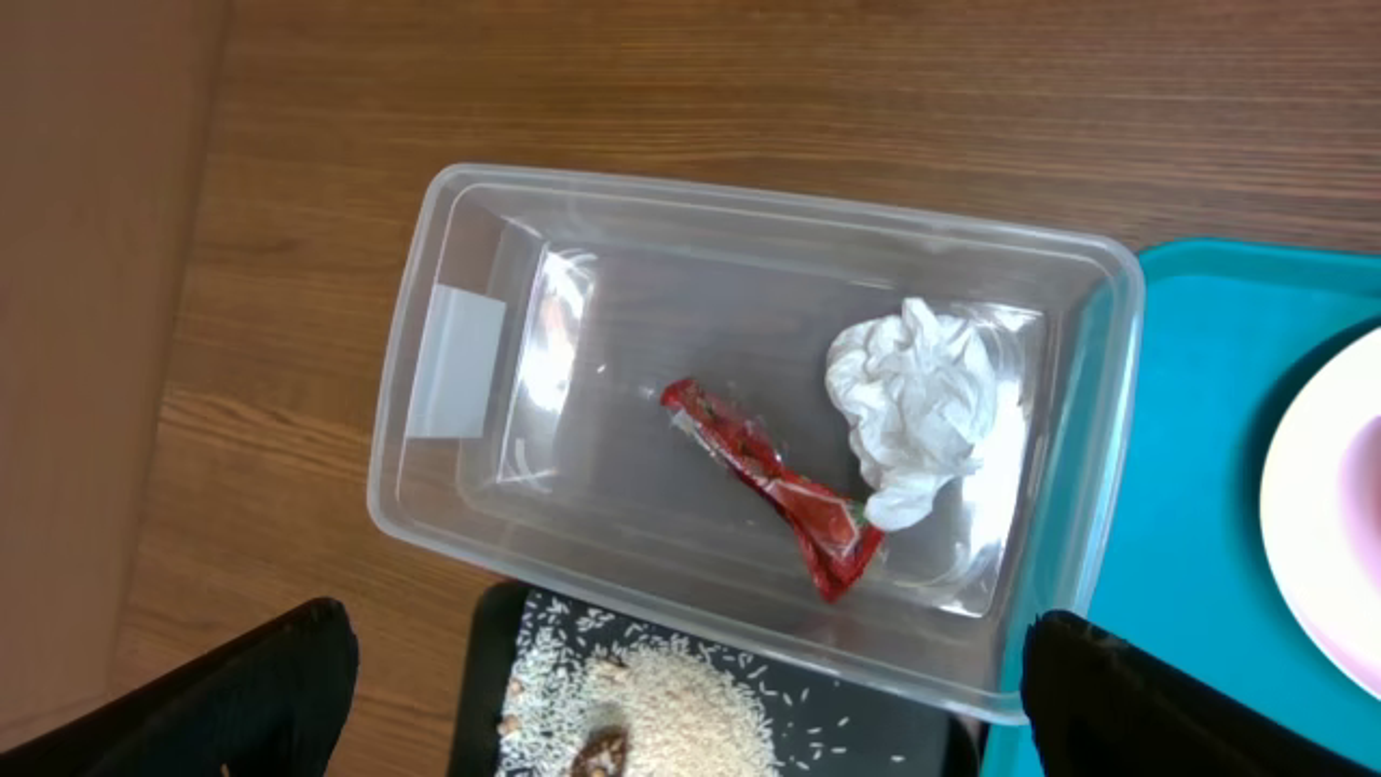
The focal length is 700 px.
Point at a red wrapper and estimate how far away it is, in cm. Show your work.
Pixel: (836, 538)
Endpoints: (706, 391), (861, 573)
Size in pixels = √((861 - 706)² + (573 - 391)²) = 239 px
Real size ≈ 12.2 cm
Distance from the camera = focal length · real size / size in pixels = 700 · 12.2 / 239 = 35.7 cm
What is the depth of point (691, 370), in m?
0.406
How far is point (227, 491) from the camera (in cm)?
51.4
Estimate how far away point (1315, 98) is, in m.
0.327
